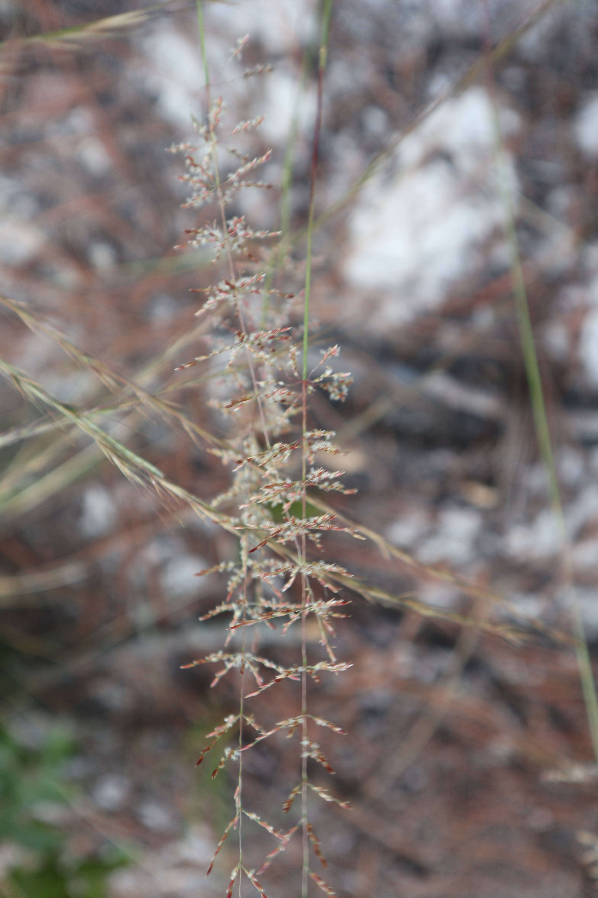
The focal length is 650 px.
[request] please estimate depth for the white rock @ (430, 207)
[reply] Approximately 322 millimetres
